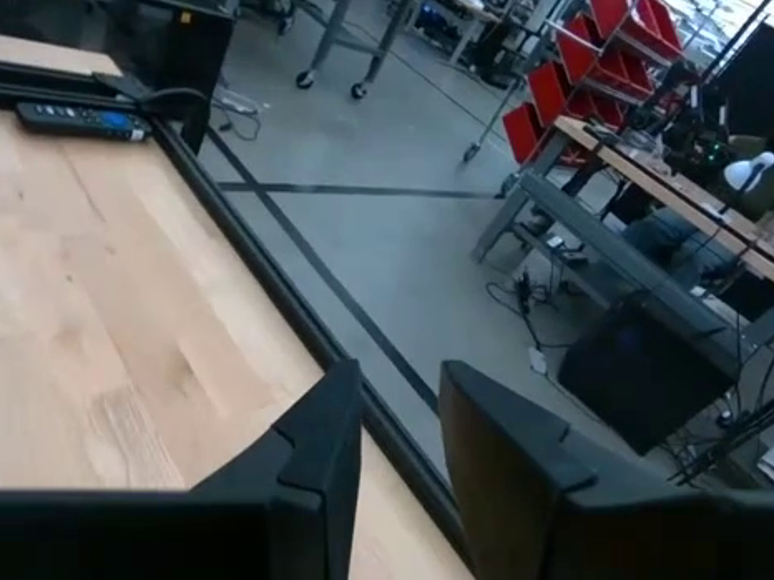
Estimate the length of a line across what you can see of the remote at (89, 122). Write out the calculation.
Physical size ~ 13.4 cm
Edge pixels: (19, 116), (150, 128)
Size in the image = sqrt((150 - 19)**2 + (128 - 116)**2) = 132 px
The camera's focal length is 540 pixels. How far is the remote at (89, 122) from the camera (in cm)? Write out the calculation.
Distance = focal length * physical size / size in the image = 540 * 13.4 / 132 = 54.8 cm
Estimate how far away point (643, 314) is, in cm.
208.8
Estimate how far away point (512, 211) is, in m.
2.84
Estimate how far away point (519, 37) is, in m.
6.21
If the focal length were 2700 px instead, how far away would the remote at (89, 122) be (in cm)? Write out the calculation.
Distance = focal length * physical size / size in the image = 2700 * 13.4 / 132 = 274.1 cm
